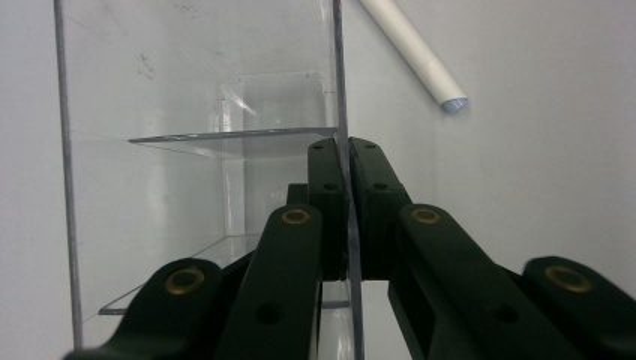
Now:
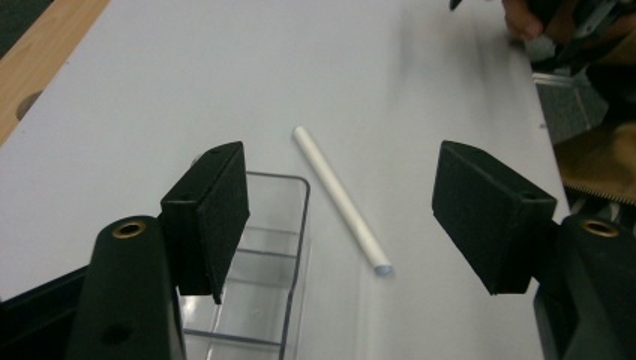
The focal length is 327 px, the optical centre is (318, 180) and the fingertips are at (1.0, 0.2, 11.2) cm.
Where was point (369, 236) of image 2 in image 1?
[430, 58]
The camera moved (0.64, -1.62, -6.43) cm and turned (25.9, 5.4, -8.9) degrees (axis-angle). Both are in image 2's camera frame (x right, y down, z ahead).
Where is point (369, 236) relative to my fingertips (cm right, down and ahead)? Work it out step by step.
In image 1: (430, 58)
Lens distortion: small
With the camera's turn undone = (430, 58) rotated by (-25.9, -5.4, 8.9) degrees = (397, 227)
Parallax in x = 397 − 369 = 28 px
Pixels from centre = 397 − 318 = 79 px
Depth = (focal length × move right − pixels from centre × move ahead) / parallax = (327 × 0.64 − 79 × (-6.43)) / 28 = (209.28 − (-507.97)) / 28 = 717.25 / 28 = 25.6 cm
Right of the camera = (x − centre x) × depth / focal length = (369 − 318) × 25.6 / 327 = 4.0 cm
Down from the camera = (y − centre y) × depth / focal length = (236 − 180) × 25.6 / 327 = 4.4 cm
Offset = (right, down, depth) − fingertips = (4.0, 4.4, 25.6) − (1.0, 0.2, 11.2) = (3.0, 4.2, 14.4) cm
Between the fingers? no
